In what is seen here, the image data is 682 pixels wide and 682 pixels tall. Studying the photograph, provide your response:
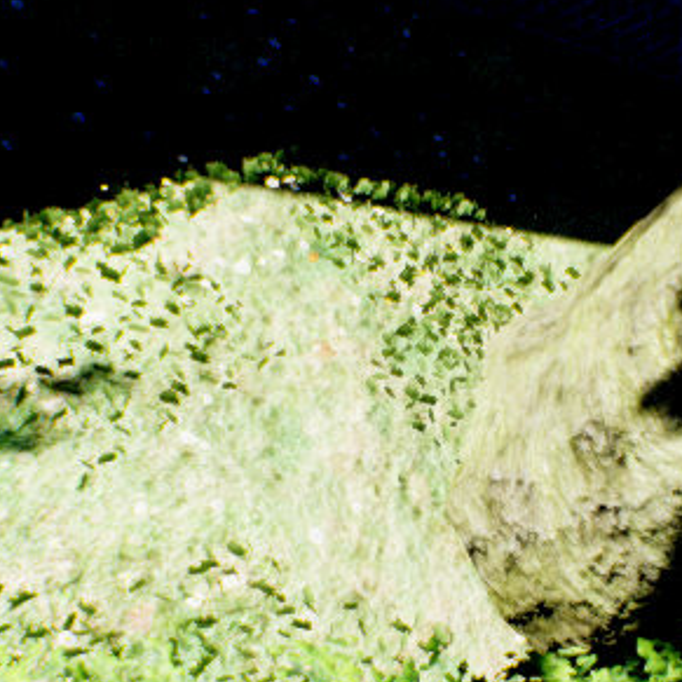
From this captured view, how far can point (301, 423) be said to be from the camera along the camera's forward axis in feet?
13.6

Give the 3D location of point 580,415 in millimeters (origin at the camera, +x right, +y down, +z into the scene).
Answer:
(1230, 387, 3686)

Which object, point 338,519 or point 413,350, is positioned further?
point 413,350

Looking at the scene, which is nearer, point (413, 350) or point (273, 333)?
point (273, 333)

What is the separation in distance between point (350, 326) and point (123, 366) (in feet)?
4.60

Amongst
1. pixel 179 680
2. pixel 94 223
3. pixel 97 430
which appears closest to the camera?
pixel 179 680

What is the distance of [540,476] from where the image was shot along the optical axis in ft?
12.3

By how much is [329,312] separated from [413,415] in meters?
0.84

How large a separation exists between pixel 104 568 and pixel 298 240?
2506 mm

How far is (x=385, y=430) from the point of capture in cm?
433

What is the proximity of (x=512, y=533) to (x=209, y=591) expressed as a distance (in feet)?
5.05

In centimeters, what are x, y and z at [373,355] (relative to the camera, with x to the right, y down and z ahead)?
(23, 11, 467)

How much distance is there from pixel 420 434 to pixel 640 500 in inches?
56.7

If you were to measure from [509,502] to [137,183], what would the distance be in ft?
9.91

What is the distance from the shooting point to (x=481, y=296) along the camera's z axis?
5.40m

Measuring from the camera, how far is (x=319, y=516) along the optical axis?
3.82 meters

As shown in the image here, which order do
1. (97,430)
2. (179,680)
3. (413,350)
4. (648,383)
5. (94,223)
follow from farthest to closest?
(413,350)
(94,223)
(97,430)
(648,383)
(179,680)

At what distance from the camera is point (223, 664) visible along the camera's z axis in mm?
3173

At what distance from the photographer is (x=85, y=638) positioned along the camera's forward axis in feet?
10.4

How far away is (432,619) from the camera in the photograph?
365 centimetres

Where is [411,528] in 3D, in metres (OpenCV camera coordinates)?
(0.40, 1.03, 3.96)

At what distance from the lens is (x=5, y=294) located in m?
4.25

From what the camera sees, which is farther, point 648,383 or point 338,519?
point 338,519
